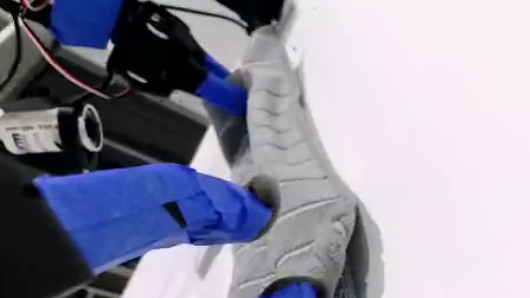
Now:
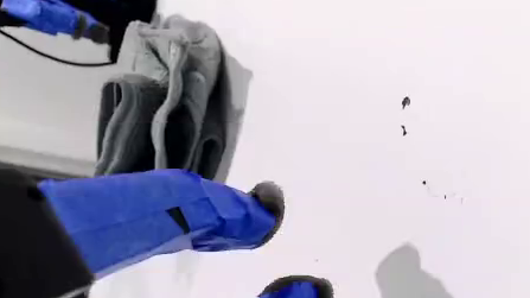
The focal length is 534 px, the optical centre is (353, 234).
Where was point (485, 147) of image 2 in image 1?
out of view
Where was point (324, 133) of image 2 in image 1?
[454, 192]
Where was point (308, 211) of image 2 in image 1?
[414, 264]
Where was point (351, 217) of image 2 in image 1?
[462, 293]
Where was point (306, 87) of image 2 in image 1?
[446, 136]
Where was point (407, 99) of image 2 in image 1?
out of view
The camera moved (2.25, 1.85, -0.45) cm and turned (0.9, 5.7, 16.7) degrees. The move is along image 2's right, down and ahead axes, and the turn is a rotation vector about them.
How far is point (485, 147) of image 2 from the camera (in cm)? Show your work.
Same point in image 1: out of view, so can't triangulate
Estimated depth ≈ 13.0 cm
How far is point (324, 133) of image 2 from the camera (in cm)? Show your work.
Same point in image 1: (454, 192)
Lens distortion: small
With the camera's turn undone = (454, 192) rotated by (-0.9, -5.7, -16.7) degrees = (386, 182)
Parallax in x = 386 - 324 = 62 px
Pixels from centre = 386 - 353 = 33 px
Depth = (focal length · move right - pixels from centre · move ahead) / parallax = (534 · 2.25 - 33 · (-0.45)) / 62 = (1201.5 - (-14.85)) / 62 = 1216.35 / 62 = 19.6 cm
